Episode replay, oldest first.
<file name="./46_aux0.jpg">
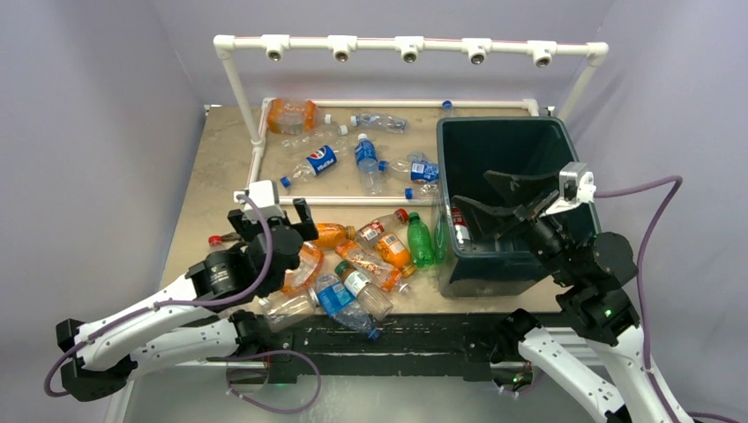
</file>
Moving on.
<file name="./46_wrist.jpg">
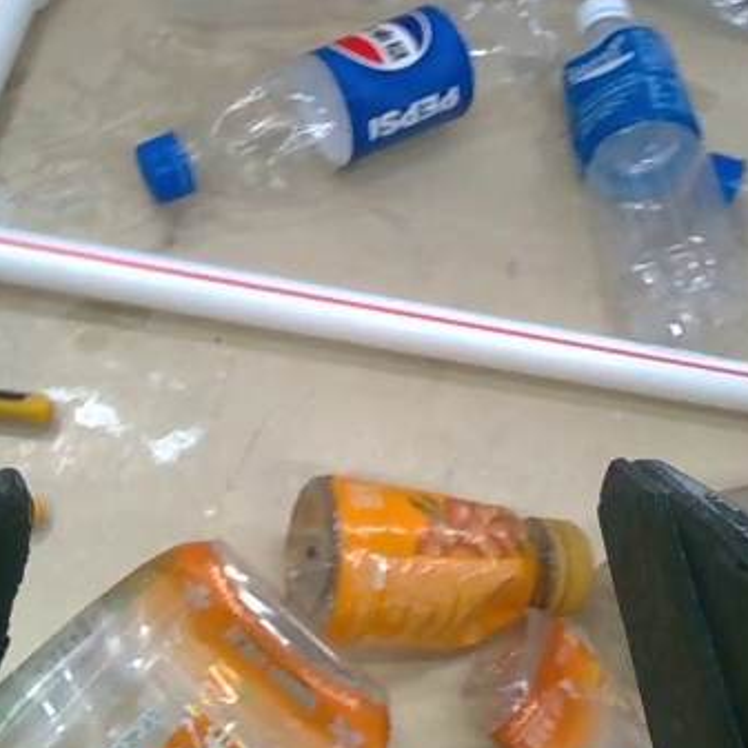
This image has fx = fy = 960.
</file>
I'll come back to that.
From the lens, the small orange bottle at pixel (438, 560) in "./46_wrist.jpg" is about 35.1 cm away.
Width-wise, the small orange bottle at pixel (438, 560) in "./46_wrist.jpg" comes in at 6.2 cm.
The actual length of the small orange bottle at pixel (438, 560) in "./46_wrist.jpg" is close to 12.1 cm.
